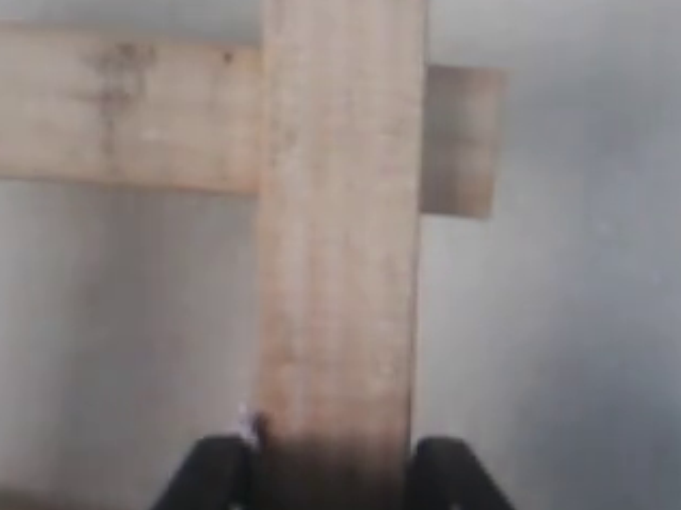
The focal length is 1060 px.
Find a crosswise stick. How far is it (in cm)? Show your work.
Position in the image: (344, 35)
Endpoints: (259, 387), (410, 392)
Apparent size = √((410 − 259)² + (392 − 387)²) = 151 px
Real size ≈ 1.5 cm
Distance = focal length × real size / apparent size = 1060 × 1.5 / 151 = 10.5 cm
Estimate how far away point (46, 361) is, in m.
0.17
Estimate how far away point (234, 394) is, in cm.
16.5
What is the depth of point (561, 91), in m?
0.16
